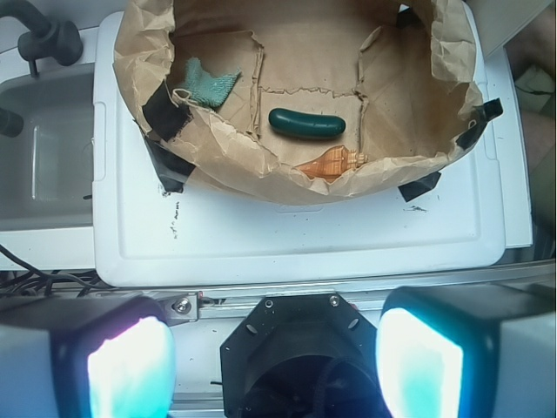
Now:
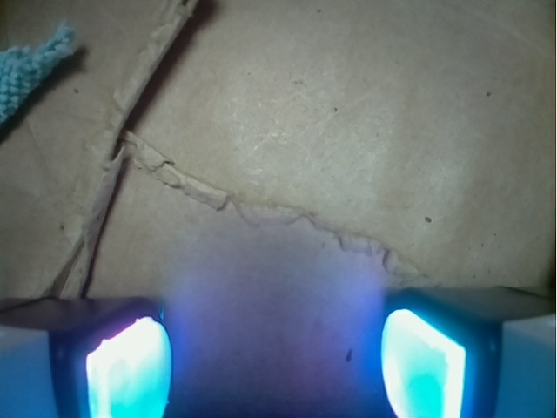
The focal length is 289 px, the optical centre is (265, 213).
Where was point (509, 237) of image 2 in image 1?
[343, 76]
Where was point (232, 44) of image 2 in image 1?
[271, 60]
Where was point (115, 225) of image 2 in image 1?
[263, 104]
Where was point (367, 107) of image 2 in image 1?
[303, 63]
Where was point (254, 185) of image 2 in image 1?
[287, 86]
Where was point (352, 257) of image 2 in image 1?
[312, 93]
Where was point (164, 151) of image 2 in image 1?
[266, 86]
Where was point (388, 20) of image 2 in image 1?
[300, 43]
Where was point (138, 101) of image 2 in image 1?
[257, 78]
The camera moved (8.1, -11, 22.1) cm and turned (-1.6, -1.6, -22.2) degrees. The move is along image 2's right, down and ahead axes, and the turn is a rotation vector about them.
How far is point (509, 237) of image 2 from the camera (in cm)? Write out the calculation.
In image 1: (343, 76)
Lens distortion: too large to triangulate
Estimated depth ≈ 6.1 cm
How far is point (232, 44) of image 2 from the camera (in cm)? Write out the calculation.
In image 1: (271, 60)
Lens distortion: small
Without the rotation = (271, 60) rotated by (1.6, 1.6, 22.2) degrees = (339, 65)
Shift in x = 339 − 232 = 107 px
Pixels from centre = 339 − 265 = 74 px
Depth = (focal length × move right − pixels from centre × move ahead) ÷ shift = (289 × 8.1 − 74 × 22.1) ÷ 107 = (2340.9 − 1635.4) ÷ 107 = 705.5 ÷ 107 = 6.6 cm
